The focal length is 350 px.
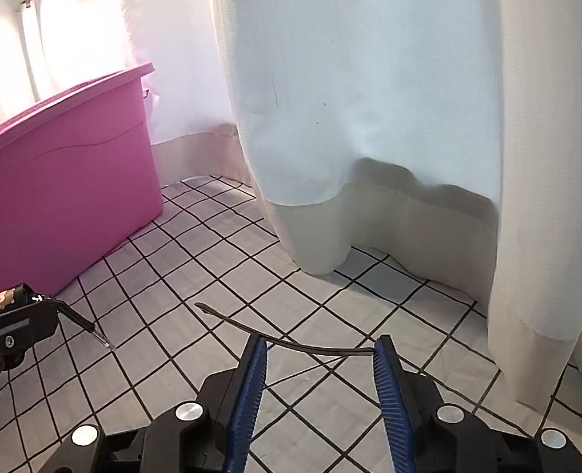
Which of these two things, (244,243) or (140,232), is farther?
(140,232)

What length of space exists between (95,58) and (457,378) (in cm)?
76.3

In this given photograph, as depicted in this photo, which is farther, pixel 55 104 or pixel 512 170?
pixel 55 104

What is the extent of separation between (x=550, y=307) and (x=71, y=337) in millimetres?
369

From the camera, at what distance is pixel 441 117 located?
0.224 metres

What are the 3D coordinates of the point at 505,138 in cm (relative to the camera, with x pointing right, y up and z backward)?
(10.4, 5.1, -14.6)

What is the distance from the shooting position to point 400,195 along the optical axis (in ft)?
0.910

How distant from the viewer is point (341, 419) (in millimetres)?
195

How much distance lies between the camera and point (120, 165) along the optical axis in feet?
1.147

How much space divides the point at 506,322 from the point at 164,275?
0.295 metres

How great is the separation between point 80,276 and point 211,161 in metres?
0.240

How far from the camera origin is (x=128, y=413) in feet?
0.695

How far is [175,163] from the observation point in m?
0.486

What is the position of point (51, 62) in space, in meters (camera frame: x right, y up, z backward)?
(-0.457, 0.337, -0.494)

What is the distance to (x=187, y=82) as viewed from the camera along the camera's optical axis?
420 mm

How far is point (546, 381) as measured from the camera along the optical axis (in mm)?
155

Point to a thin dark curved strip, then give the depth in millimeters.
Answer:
[311,348], 244 millimeters
